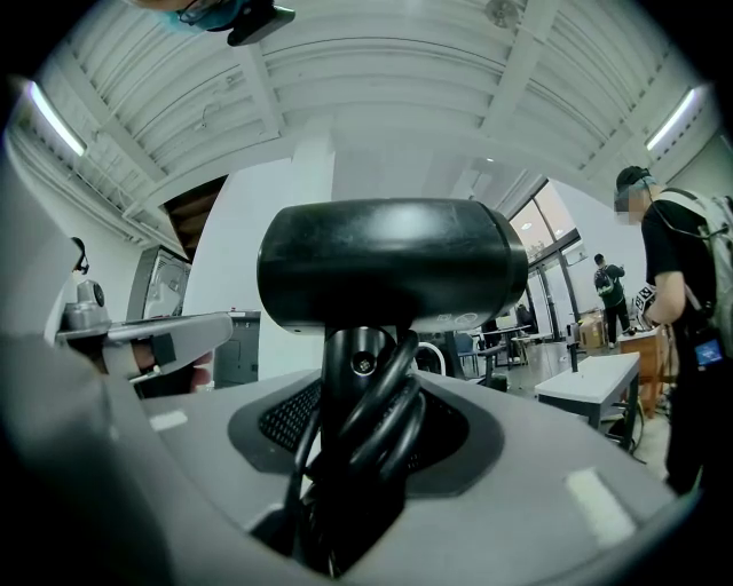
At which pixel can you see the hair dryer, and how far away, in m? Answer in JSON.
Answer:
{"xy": [389, 264], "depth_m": 0.081}

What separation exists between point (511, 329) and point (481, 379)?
7.992 feet

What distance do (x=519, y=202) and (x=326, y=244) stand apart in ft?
21.222

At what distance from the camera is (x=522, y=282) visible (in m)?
0.084

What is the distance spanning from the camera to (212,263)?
1042mm

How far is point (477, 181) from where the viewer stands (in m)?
4.212

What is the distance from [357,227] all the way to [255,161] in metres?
1.916

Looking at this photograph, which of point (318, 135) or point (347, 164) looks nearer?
point (318, 135)

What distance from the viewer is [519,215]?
4.337m

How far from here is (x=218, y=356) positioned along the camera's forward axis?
87.7 cm

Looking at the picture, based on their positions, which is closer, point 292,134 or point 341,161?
point 292,134

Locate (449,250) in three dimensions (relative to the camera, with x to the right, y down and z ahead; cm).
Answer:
(4.0, -1.9, 8.1)

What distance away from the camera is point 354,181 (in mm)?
4584

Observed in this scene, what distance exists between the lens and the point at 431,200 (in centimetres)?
9.2

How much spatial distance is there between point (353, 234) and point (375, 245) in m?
0.013

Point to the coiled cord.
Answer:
[387, 430]

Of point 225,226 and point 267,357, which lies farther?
point 225,226

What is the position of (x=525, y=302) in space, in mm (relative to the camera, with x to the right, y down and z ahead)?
(4992, 456, 4419)

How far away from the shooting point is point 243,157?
1.144 metres
